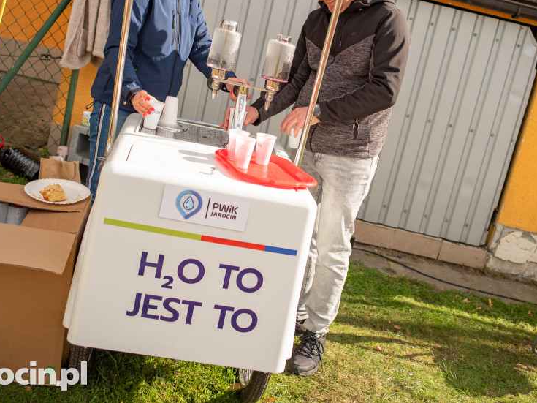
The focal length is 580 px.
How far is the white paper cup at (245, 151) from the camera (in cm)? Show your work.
Opposite edges: (248, 136), (240, 169)
Actual size ~ 11.7 cm
Size in the image = sqrt((248 - 240)**2 + (169 - 136)**2) = 34 px
Depth = focal length * actual size / size in the image = 580 * 11.7 / 34 = 199.6 cm
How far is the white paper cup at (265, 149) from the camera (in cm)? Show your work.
Opposite edges: (267, 133), (261, 165)
Actual size ~ 11.8 cm
Size in the image = sqrt((267 - 261)**2 + (165 - 133)**2) = 33 px
Depth = focal length * actual size / size in the image = 580 * 11.8 / 33 = 207.4 cm
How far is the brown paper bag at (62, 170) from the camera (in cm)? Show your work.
Opposite edges: (40, 168), (79, 172)
Actual size ~ 22.7 cm
Size in the image = sqrt((79 - 40)**2 + (172 - 168)**2) = 39 px
Depth = focal length * actual size / size in the image = 580 * 22.7 / 39 = 337.6 cm
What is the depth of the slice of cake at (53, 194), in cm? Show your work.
Opposite edges: (40, 192), (64, 192)
Actual size ~ 11.4 cm
Size in the image = 64 - 40 = 24 px
Depth = focal length * actual size / size in the image = 580 * 11.4 / 24 = 275.5 cm
